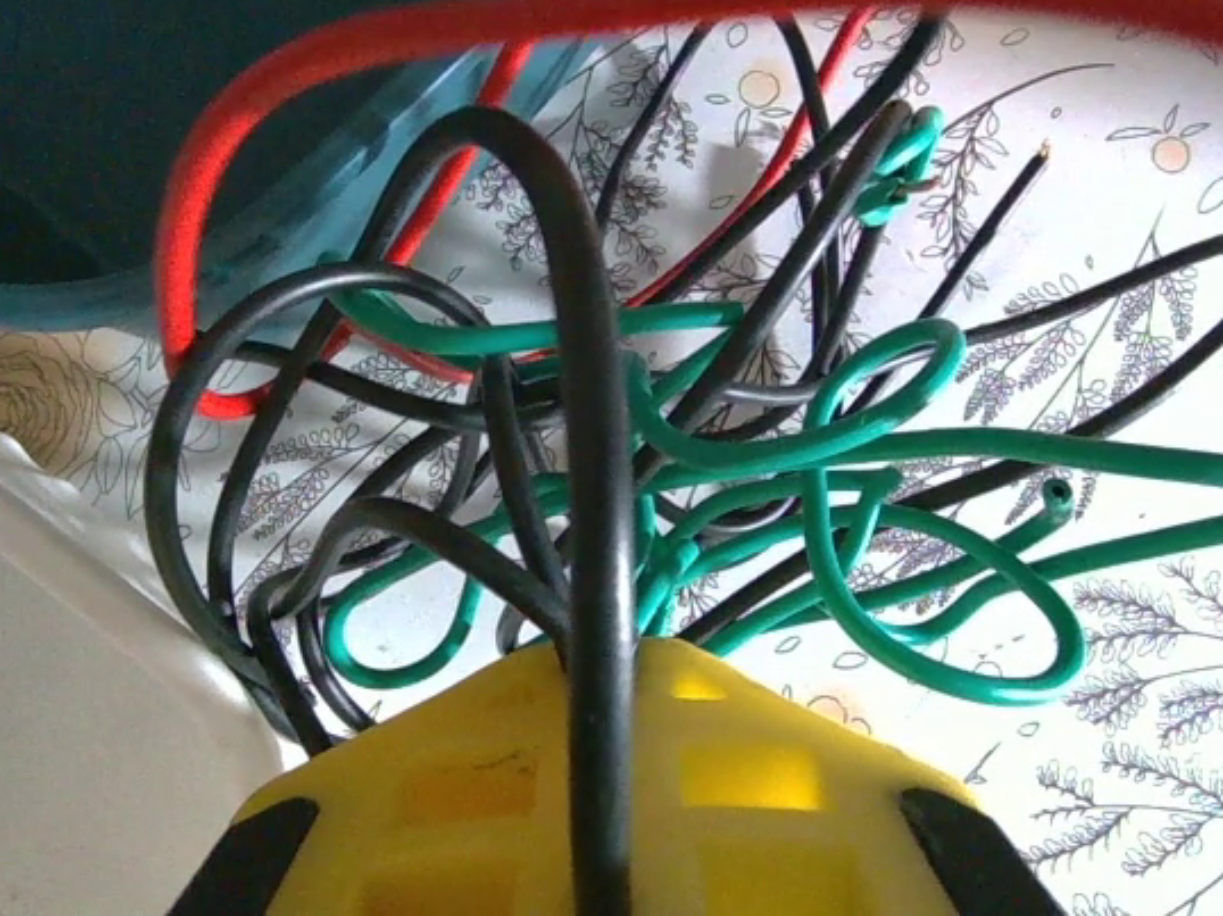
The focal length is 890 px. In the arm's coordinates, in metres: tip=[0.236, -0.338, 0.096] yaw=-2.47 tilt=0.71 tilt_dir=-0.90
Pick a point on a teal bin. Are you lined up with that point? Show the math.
Teal bin: at (62, 98)
Where the gripper would land, going straight down: (606, 654)
Offset right in the image ~ -0.118 m
Offset up in the image ~ 0.117 m
Image right, in the arm's axes = (cos(yaw), sin(yaw)) = (cos(-2.47), sin(-2.47)) = (-0.783, -0.622)
Image up, in the arm's axes = (-sin(yaw), cos(yaw)) = (0.622, -0.783)
Move = offset right * image right + offset up * image up = -0.118 * (-0.783, -0.622) + 0.117 * (0.622, -0.783) = (0.165, -0.018) m
New position = tip + move = (0.236, -0.338) + (0.165, -0.018) = (0.401, -0.356) m
Length of the move = sqrt(0.165**2 + (-0.018)**2) = 0.166 m
Lined up (within 0.02 m)? 0.166 >= 0.02, so no
